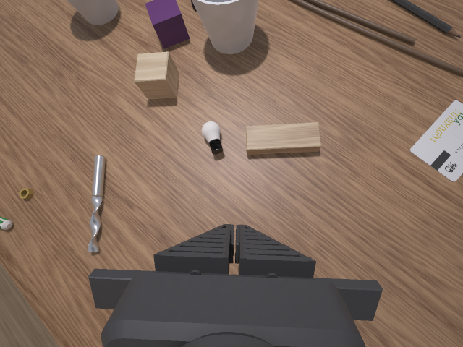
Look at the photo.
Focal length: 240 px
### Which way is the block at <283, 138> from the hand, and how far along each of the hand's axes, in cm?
5.2 cm to the right, 3.6 cm up, 13.4 cm forward

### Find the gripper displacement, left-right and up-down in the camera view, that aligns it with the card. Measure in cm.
22.9 cm to the right, 3.2 cm up

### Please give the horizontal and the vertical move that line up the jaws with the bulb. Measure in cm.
2.9 cm to the left, 3.6 cm up

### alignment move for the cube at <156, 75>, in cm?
9.7 cm to the left, 10.4 cm up

